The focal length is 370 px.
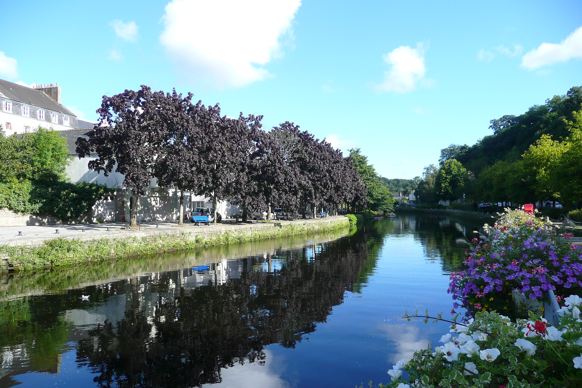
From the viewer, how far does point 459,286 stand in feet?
19.1

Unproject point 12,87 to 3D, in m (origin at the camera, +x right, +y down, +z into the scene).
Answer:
(-33.62, -12.88, 44.72)

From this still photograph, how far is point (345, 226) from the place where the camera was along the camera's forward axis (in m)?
41.0

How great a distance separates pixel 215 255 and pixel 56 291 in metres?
8.18

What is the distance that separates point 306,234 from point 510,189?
2744 centimetres

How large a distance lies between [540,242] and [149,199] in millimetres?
30525

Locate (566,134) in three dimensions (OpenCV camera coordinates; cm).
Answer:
(4008, -860, 5391)

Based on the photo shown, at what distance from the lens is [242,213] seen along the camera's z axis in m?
32.9

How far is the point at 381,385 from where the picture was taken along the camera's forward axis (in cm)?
234

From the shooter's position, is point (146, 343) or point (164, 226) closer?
point (146, 343)

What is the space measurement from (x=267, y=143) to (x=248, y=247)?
1026 cm

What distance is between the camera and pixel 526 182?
41344 millimetres

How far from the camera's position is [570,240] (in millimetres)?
14828

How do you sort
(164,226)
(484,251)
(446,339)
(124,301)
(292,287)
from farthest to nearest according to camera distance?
1. (164,226)
2. (292,287)
3. (124,301)
4. (484,251)
5. (446,339)

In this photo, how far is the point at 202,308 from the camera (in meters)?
8.91

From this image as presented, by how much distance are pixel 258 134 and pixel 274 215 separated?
16.9 m

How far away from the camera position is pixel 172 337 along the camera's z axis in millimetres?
6984

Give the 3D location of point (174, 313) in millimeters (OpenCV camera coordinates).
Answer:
(-2650, 2724, 8414)

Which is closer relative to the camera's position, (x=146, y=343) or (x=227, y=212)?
(x=146, y=343)

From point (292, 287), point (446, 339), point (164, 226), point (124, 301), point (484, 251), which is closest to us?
point (446, 339)

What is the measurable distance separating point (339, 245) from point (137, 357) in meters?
17.9

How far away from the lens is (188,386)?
17.1 ft

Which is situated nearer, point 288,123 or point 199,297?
point 199,297
